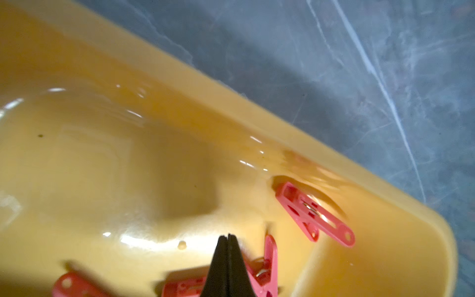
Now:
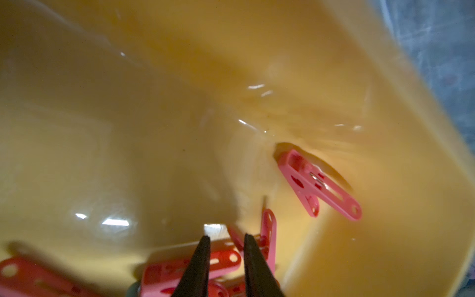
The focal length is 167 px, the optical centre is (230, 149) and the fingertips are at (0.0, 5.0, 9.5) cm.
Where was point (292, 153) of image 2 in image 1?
[287, 185]
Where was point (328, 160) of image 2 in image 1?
[322, 189]
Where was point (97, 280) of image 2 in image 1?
[127, 293]
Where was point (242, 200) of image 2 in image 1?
[246, 226]
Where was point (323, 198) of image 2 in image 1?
[317, 225]
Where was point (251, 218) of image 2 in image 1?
[255, 243]
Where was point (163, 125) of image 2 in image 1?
[178, 165]
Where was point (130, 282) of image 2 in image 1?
[152, 296]
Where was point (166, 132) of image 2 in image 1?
[180, 171]
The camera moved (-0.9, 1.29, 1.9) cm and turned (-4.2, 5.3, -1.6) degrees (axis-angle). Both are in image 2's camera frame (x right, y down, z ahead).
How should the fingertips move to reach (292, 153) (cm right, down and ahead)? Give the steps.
Match in image 1: (287, 185)
Lens distortion: small
With the camera's turn undone = (287, 185) rotated by (4.2, -5.3, 1.6) degrees = (269, 173)
Shift in x = 269 - 292 = -23 px
Pixels from centre = 269 - 230 = 39 px
Depth = (focal length * move right - pixels from centre * move ahead) / shift = (167 * (-0.9) - 39 * 1.9) / (-23) = (-150.3 - 74.1) / (-23) = -224.4 / (-23) = 9.8 cm
Right of the camera = (x - centre x) * depth / focal length = (292 - 230) * 9.8 / 167 = 3.6 cm
Down from the camera = (y - centre y) * depth / focal length = (153 - 149) * 9.8 / 167 = 0.2 cm
Offset = (right, down, depth) - fingertips = (3.6, 0.2, 9.8) - (0.0, 5.0, 9.5) = (3.6, -4.8, 0.3) cm
Between the fingers? no
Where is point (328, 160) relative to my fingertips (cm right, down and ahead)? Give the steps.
Match in image 1: (322, 189)
Lens distortion: small
With the camera's turn undone = (322, 189) rotated by (4.2, -5.3, 1.6) degrees = (301, 177)
Shift in x = 301 - 328 = -27 px
Pixels from centre = 301 - 230 = 71 px
Depth = (focal length * move right - pixels from centre * move ahead) / shift = (167 * (-0.9) - 71 * 1.9) / (-27) = (-150.3 - 134.9) / (-27) = -285.2 / (-27) = 10.6 cm
Right of the camera = (x - centre x) * depth / focal length = (328 - 230) * 10.6 / 167 = 6.2 cm
Down from the camera = (y - centre y) * depth / focal length = (160 - 149) * 10.6 / 167 = 0.7 cm
Offset = (right, down, depth) - fingertips = (6.2, 0.7, 10.6) - (0.0, 5.0, 9.5) = (6.2, -4.3, 1.1) cm
Between the fingers? no
